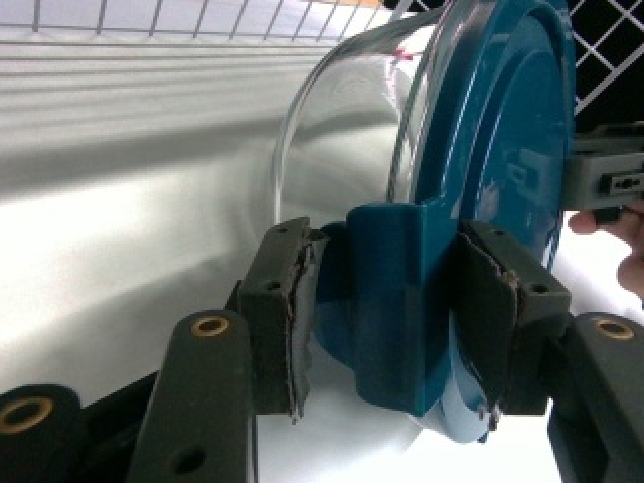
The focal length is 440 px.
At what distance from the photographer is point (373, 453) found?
0.162 m

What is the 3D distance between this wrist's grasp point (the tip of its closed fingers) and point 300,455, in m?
0.078

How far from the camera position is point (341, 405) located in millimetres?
167

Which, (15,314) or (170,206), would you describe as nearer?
(15,314)

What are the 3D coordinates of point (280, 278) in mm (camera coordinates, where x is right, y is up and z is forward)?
(-7, -7, 79)

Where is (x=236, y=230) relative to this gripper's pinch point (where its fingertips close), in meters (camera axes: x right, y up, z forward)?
(-0.049, 0.012, 0.062)

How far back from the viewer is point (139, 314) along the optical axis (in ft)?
0.453

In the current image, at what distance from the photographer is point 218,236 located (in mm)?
169

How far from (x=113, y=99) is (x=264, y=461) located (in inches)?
5.96

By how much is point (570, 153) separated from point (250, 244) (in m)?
0.150

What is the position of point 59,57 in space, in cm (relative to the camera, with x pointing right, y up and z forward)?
(-10.7, 7.5, 18.2)

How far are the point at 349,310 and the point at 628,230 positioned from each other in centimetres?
22.8

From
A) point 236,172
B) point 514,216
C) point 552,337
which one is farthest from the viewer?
point 236,172

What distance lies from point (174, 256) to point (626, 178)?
0.195 meters

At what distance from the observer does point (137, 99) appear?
19.0 cm

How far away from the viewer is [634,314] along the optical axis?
337 mm

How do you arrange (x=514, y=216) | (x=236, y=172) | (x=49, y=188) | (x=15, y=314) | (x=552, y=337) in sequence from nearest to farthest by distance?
(x=552, y=337) → (x=15, y=314) → (x=49, y=188) → (x=514, y=216) → (x=236, y=172)

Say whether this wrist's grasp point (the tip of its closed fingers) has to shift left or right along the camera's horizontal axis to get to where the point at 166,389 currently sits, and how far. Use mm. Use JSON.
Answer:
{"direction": "left", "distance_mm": 36}

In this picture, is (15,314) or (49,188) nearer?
(15,314)

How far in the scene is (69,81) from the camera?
0.582ft

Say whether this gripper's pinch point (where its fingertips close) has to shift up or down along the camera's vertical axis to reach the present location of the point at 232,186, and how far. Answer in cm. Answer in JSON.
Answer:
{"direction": "up", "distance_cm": 3.1}

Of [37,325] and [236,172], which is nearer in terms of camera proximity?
[37,325]

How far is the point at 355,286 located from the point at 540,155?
0.397ft

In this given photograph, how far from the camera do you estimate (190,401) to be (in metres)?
0.055

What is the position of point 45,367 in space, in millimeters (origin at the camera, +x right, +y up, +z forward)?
(-72, -33, 118)

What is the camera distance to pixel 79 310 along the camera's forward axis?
12.9 centimetres

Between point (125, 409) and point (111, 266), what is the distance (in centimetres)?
8.6
